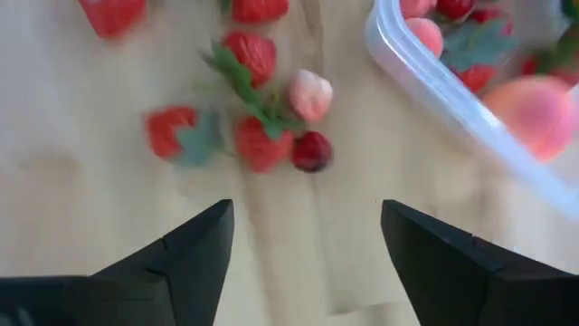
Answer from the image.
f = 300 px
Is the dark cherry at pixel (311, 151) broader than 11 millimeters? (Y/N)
Y
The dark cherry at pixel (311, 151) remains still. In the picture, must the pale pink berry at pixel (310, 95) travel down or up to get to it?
down
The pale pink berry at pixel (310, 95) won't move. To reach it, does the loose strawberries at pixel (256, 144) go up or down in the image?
up
